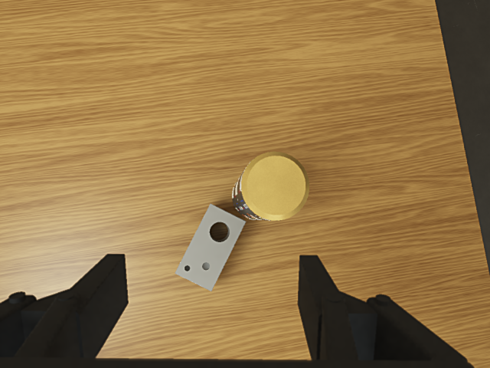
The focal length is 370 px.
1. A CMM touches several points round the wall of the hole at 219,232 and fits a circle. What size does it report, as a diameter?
about 20 mm
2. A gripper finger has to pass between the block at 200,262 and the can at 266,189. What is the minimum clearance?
about 5 mm
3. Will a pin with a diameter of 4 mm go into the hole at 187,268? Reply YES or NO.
YES
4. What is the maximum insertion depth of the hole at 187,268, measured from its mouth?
about 8 mm
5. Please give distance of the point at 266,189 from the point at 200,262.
about 126 mm
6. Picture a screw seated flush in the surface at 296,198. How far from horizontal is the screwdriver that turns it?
about 90°
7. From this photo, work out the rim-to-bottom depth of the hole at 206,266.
about 5 mm
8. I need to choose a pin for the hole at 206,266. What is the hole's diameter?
about 7 mm
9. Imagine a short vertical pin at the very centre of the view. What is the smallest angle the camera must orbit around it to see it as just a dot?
about 7°
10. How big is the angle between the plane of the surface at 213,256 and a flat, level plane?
about 0°
